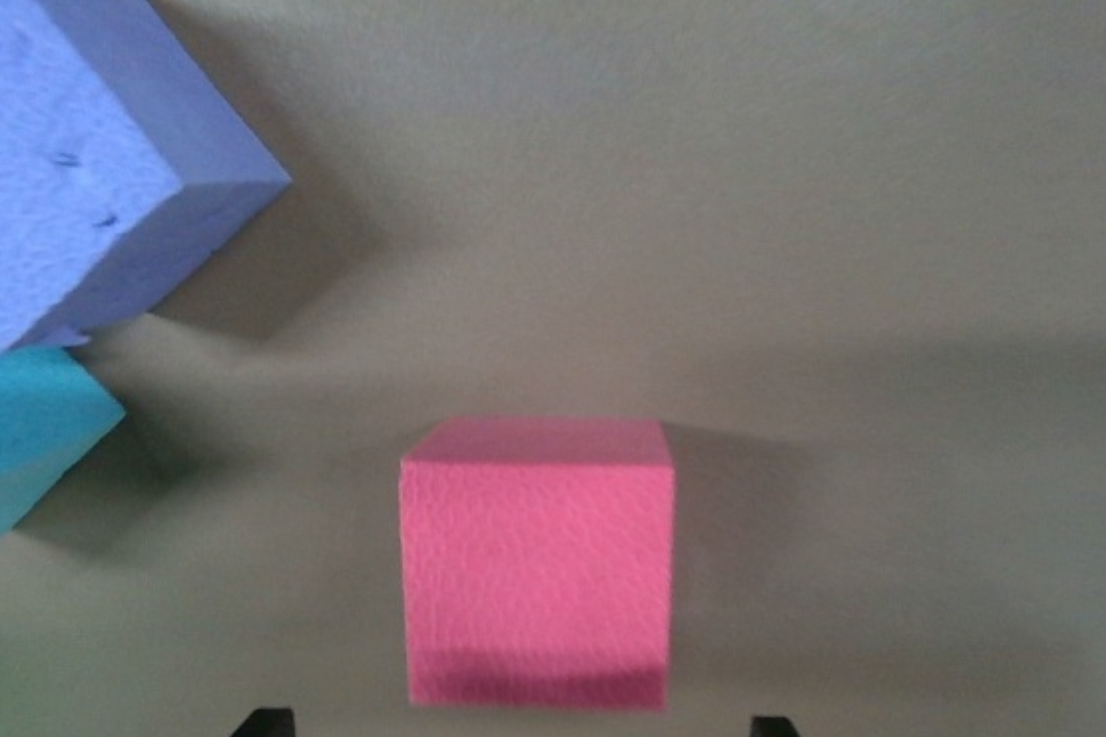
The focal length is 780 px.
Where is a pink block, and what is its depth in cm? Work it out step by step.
Pixel: (537, 518)
Opposite edges: (403, 559), (670, 565)
Apparent size = sqrt((670 - 403)^2 + (565 - 559)^2) = 267 px
Real size ≈ 5.7 cm
Distance from the camera = focal length * real size / apparent size = 780 * 5.7 / 267 = 16.7 cm
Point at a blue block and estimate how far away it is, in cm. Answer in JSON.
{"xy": [94, 166], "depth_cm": 14.4}
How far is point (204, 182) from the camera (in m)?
0.154
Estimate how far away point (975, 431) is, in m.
0.217
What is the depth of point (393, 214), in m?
0.203
